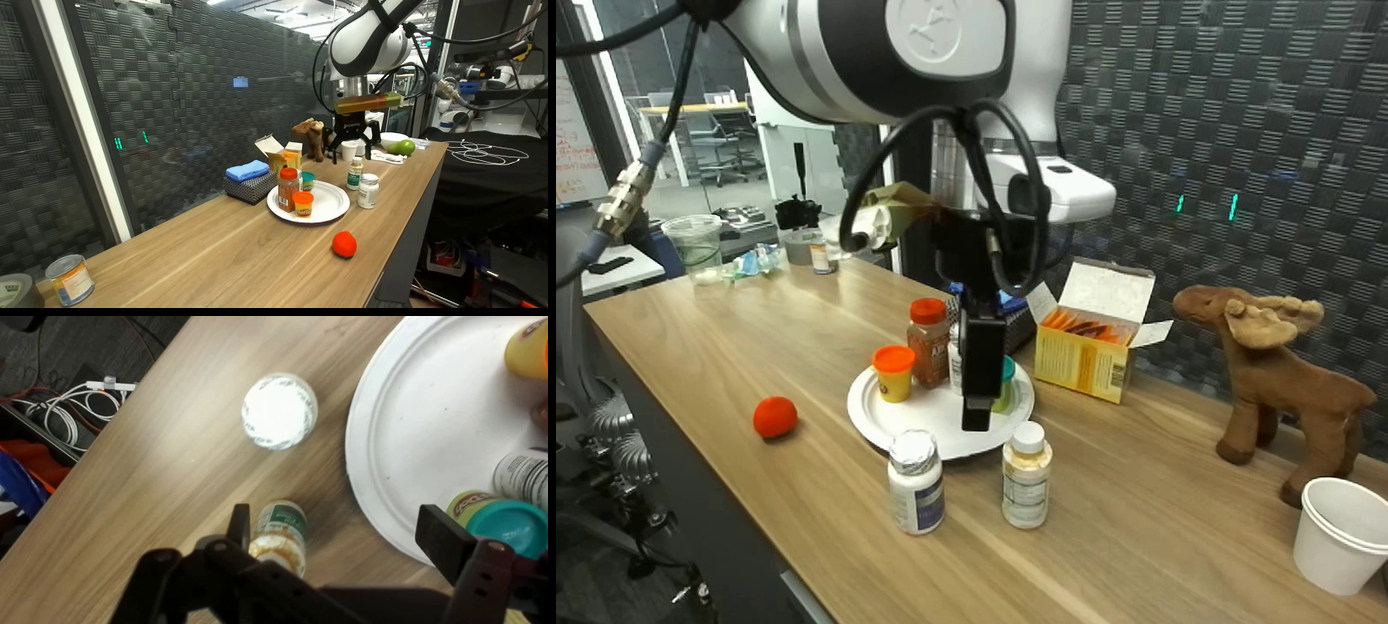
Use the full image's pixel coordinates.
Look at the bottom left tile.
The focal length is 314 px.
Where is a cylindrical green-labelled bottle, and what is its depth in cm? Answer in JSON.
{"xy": [285, 519], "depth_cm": 22.5}
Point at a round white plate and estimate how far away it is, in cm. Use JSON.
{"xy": [363, 444], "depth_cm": 23.1}
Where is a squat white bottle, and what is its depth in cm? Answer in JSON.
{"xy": [279, 410], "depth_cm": 16.9}
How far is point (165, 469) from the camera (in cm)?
27.3
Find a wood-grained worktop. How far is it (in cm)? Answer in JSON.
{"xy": [170, 465], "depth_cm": 27.2}
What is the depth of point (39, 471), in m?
1.156
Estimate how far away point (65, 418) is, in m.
1.402
